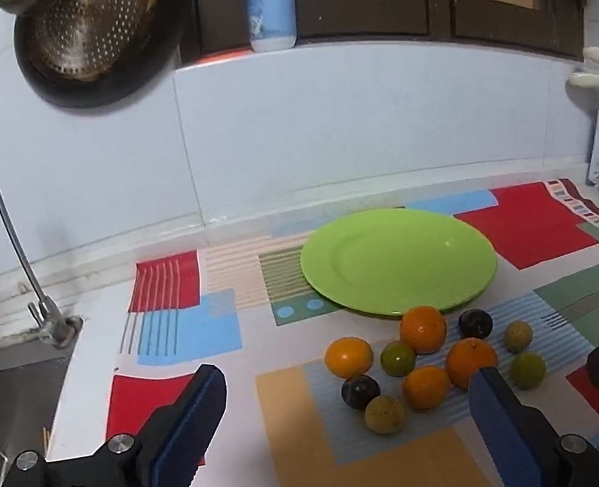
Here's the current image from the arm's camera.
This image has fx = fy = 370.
From where this photo was taken, how far away is the spot at pixel 553,180, in meters? Number only.
Answer: 0.547
Looking at this photo, what's the depth of the spot at pixel 257,30, in meters? Number only.
Answer: 0.395
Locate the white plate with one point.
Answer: not in view
Say the depth of the green plate near 399,261. Answer in meters. Number only.
Answer: 0.408
